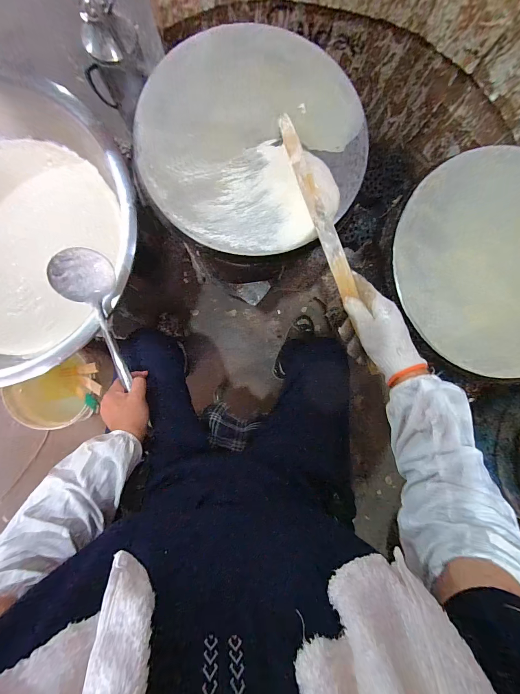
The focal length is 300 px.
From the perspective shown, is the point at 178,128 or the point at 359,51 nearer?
the point at 178,128

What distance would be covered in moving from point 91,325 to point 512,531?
0.692 meters

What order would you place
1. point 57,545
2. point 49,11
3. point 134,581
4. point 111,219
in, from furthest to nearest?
point 49,11
point 111,219
point 57,545
point 134,581

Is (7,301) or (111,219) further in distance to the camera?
(111,219)

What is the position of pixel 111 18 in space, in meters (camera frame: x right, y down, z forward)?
(-0.434, -0.960, 0.867)

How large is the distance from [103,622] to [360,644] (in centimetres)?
15.3

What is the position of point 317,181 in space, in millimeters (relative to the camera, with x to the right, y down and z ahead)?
(92, -267, 478)

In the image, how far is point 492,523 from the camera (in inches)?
12.67

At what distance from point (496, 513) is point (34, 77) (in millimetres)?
1042

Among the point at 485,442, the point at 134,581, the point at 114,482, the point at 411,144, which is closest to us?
the point at 134,581

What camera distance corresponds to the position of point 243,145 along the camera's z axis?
0.500m

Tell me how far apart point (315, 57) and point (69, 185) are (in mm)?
612

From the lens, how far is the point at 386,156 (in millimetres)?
1193

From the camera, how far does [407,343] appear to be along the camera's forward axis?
408 mm

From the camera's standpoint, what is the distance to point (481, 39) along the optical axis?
0.750m

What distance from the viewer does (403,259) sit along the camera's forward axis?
499 mm

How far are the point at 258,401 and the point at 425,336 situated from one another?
0.706 meters

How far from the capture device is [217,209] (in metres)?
0.496

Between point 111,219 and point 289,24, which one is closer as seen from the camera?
point 111,219

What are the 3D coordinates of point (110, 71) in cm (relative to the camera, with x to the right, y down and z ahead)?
(-48.3, -89.4, 96.1)

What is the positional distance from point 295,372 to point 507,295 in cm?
39.4

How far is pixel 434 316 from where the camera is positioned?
0.498m

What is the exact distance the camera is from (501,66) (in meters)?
0.757
